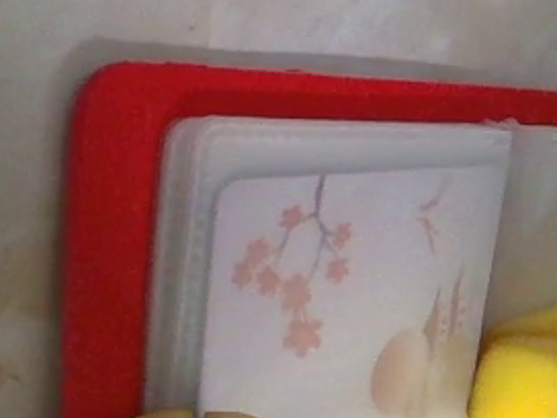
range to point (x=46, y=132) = 3 in
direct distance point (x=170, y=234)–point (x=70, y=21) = 1 in
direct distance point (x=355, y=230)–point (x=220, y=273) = 1 in
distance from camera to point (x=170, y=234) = 3 in
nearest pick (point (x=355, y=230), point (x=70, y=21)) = point (x=70, y=21)
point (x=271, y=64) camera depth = 4 in
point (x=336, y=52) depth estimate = 4 in
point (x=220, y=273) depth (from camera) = 4 in
